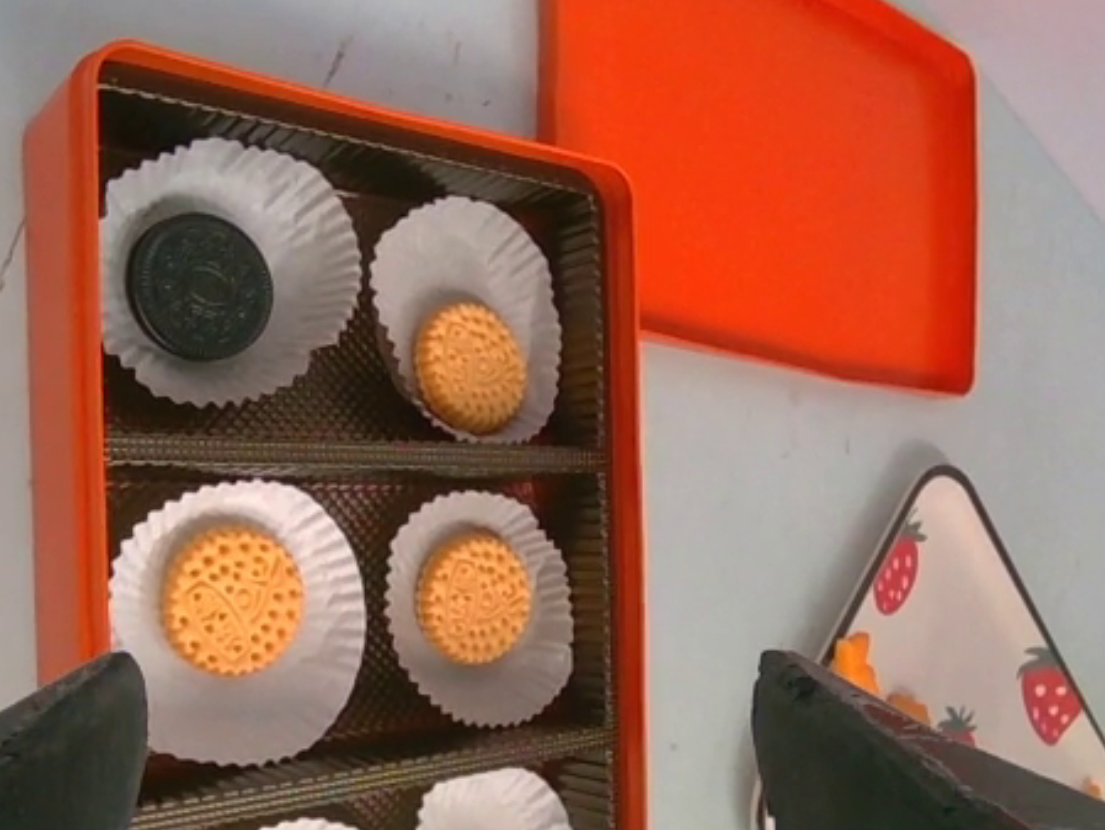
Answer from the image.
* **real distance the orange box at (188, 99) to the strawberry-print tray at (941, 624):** 0.501 metres
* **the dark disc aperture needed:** 0.046 metres
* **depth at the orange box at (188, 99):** 0.304 metres
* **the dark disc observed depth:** 0.331 metres
